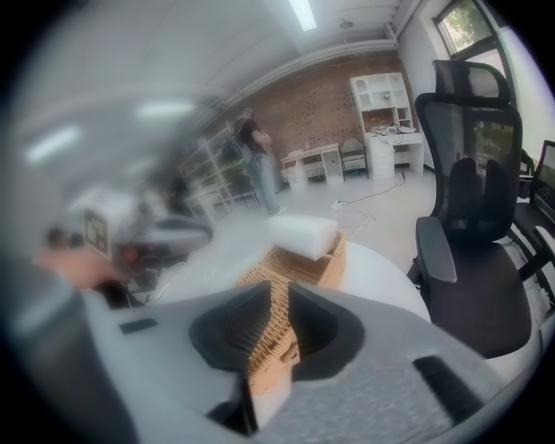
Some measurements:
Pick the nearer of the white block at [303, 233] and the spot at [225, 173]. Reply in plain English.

The nearer one is the white block at [303, 233].

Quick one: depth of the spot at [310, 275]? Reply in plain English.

Close to 0.9 feet.

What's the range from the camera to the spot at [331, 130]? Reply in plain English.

About 8.0 feet from the camera.

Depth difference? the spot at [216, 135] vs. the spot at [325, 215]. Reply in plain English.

Estimated 3.6 feet.

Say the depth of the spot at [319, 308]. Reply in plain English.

The spot at [319, 308] sits about 0.2 feet away.

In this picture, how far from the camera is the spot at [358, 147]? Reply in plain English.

About 7.5 feet from the camera.

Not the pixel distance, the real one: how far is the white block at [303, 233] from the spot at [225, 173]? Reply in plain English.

Estimated: 13.5 feet.

